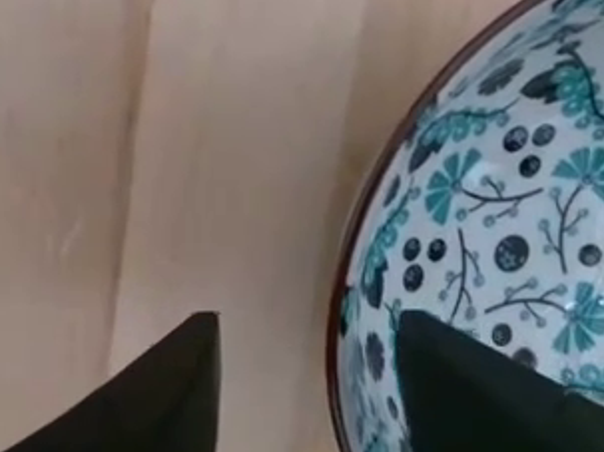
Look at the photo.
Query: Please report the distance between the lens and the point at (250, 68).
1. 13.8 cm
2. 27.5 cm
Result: 1
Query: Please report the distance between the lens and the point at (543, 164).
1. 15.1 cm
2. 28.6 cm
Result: 1
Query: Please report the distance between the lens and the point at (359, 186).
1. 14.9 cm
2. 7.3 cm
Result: 1
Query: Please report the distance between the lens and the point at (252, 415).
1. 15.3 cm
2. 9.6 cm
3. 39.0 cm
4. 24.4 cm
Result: 1
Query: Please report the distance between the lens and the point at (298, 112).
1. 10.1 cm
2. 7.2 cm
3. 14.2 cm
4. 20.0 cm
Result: 3
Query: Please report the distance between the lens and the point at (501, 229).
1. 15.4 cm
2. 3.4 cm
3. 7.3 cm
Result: 1
